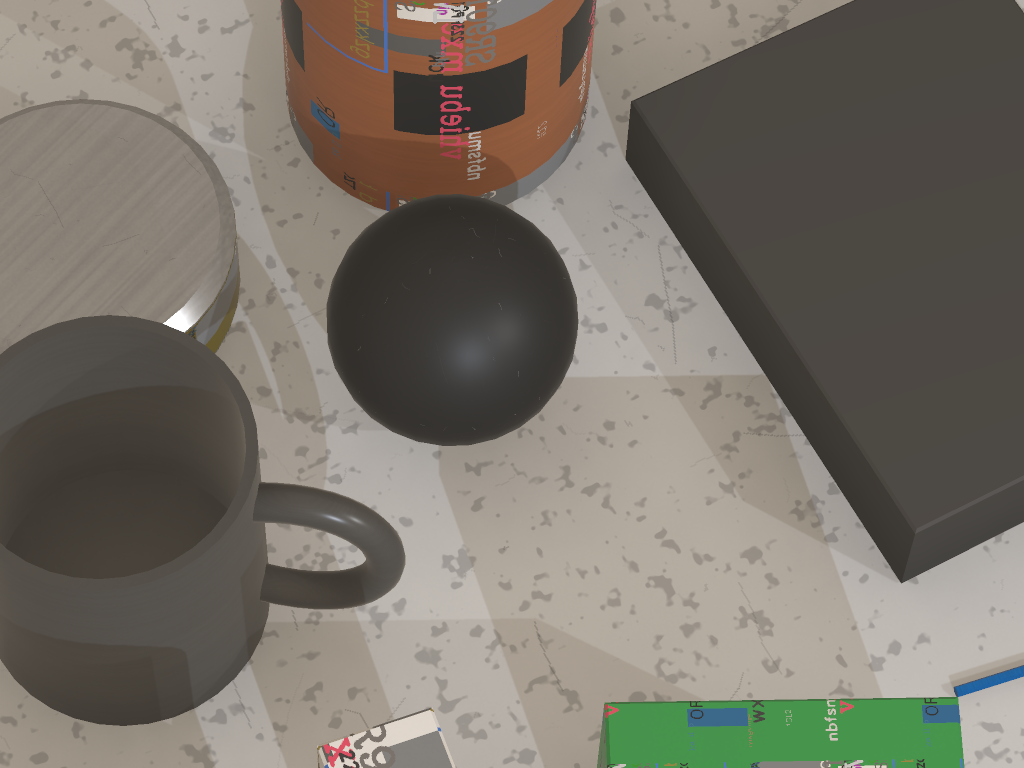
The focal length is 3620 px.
the mug at (135, 497) z distance from camera:
0.96 meters
point (572, 259) distance to camera:
1.00 meters
the ball at (452, 320) distance to camera:
0.92 meters
lens-to-point (957, 242) distance:
0.97 meters
Euclidean the ball at (452, 320)–the mug at (135, 497):
0.10 meters
point (779, 569) range from camera:
0.96 meters
camera depth of point (963, 2):
1.01 meters
